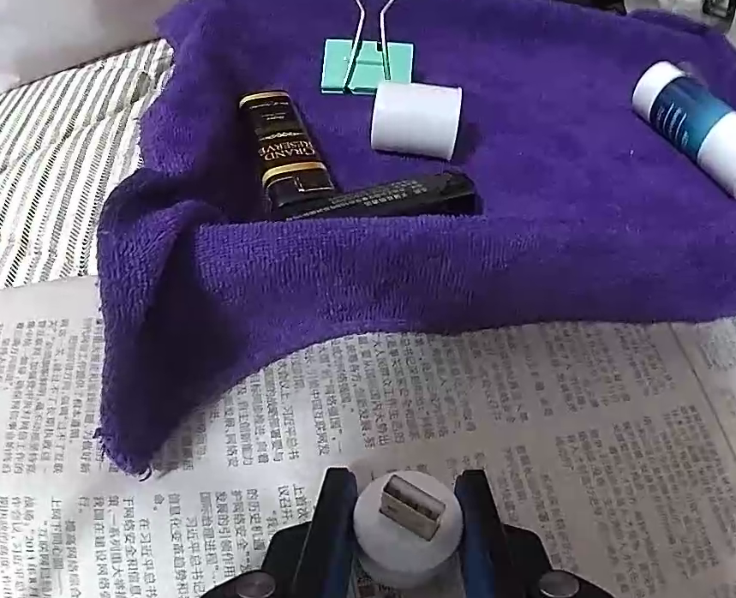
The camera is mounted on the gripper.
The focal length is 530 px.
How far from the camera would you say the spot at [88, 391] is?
approximately 5.2 inches
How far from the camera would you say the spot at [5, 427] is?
approximately 4.8 inches
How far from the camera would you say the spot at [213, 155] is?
approximately 6.2 inches
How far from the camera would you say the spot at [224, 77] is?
approximately 8.1 inches
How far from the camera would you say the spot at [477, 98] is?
approximately 9.3 inches
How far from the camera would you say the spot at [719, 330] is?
approximately 6.5 inches
